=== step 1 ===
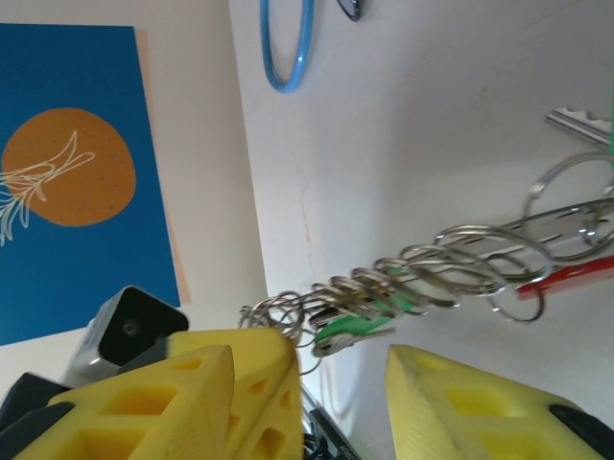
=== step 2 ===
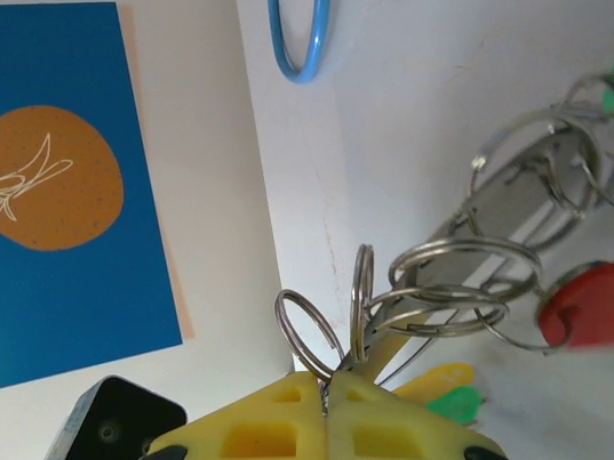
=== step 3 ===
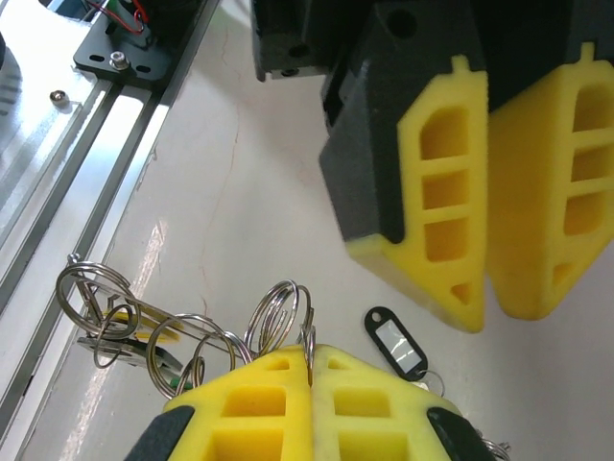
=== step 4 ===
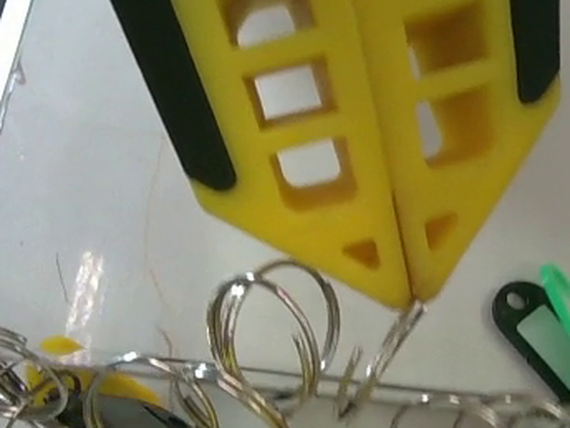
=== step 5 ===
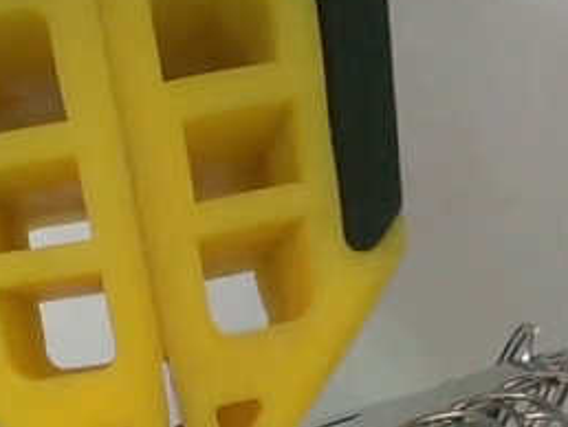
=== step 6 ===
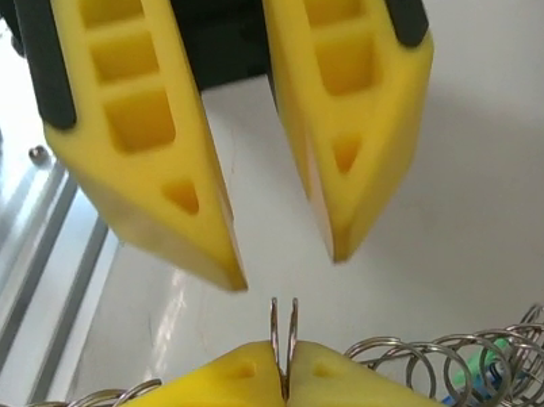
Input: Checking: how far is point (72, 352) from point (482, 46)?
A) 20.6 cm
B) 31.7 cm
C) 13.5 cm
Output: B)
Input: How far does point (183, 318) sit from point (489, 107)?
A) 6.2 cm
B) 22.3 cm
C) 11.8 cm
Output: B)
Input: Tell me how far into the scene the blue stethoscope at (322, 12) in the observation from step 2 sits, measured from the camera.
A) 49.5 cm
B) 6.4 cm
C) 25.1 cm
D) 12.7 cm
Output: C)
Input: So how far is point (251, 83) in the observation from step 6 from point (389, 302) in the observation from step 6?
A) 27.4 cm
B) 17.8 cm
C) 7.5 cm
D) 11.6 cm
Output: B)
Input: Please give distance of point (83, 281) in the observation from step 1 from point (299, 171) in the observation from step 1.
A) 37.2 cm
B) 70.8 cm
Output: A)
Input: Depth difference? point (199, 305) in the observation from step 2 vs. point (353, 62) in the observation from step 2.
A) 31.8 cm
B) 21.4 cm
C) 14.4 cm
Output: A)
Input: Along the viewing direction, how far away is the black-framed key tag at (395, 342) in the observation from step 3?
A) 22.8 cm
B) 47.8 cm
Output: A)
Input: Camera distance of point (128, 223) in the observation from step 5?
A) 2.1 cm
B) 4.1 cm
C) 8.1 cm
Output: C)
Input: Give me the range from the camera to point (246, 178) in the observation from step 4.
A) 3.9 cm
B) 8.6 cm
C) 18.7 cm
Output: B)
